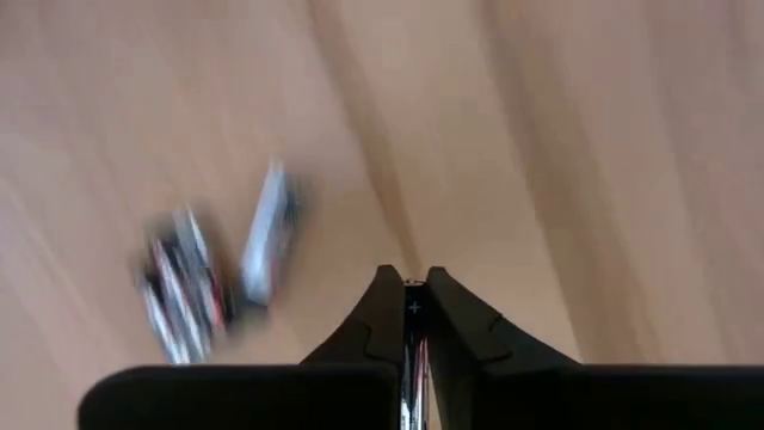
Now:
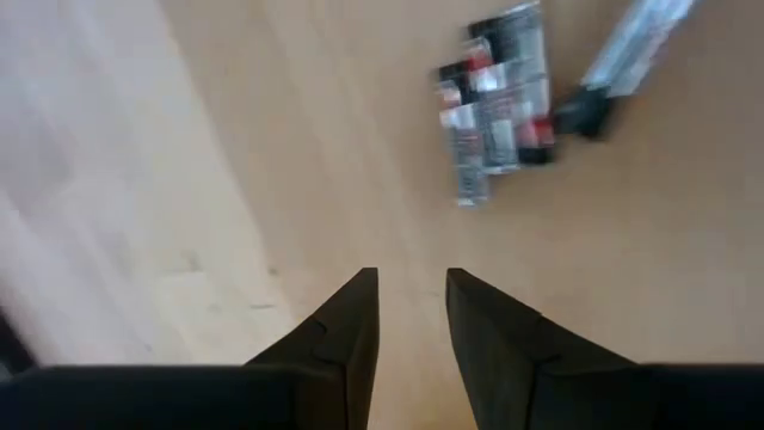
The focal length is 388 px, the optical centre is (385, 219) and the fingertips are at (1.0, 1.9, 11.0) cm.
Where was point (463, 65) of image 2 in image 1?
[155, 269]
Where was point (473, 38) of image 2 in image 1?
[156, 242]
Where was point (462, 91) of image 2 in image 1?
[158, 293]
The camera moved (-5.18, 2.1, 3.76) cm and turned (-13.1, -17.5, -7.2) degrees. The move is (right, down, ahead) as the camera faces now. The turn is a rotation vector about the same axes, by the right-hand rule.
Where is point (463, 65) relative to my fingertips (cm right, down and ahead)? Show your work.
Match in image 1: (155, 269)
Lens distortion: small
Without the rotation = (155, 269) rotated by (13.1, 17.5, 7.2) degrees = (295, 160)
Disparity in x = 295 - 463 = -168 px
Pixels from centre = 295 - 385 = -90 px
Depth = (focal length * move right - pixels from centre * move ahead) / disparity = (388 * (-5.18) - (-90) * 3.76) / (-168) = (-2009.84 - (-338.4)) / (-168) = -1671.44 / (-168) = 9.9 cm
Right of the camera = (x - centre x) * depth / focal length = (463 - 385) * 9.9 / 388 = 2.0 cm
Down from the camera = (y - centre y) * depth / focal length = (65 - 219) * 9.9 / 388 = -3.9 cm
Offset = (right, down, depth) - fingertips = (2.0, -3.9, 9.9) - (1.0, 1.9, 11.0) = (1.0, -5.8, -1.1) cm
Between the fingers? no
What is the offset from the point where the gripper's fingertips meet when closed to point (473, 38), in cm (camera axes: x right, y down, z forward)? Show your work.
Match in image 1: (156, 242)
Lens distortion: small
Without the rotation = (156, 242) rotated by (13.1, 17.5, 7.2) degrees = (297, 135)
Disparity in x = 297 - 473 = -176 px
Pixels from centre = 297 - 385 = -88 px
Depth = (focal length * move right - pixels from centre * move ahead) / disparity = (388 * (-5.18) - (-88) * 3.76) / (-176) = (-2009.84 - (-330.88)) / (-176) = -1678.96 / (-176) = 9.5 cm
Right of the camera = (x - centre x) * depth / focal length = (473 - 385) * 9.5 / 388 = 2.2 cm
Down from the camera = (y - centre y) * depth / focal length = (38 - 219) * 9.5 / 388 = -4.4 cm
Offset = (right, down, depth) - fingertips = (2.2, -4.4, 9.5) - (1.0, 1.9, 11.0) = (1.2, -6.3, -1.5) cm
Between the fingers? no
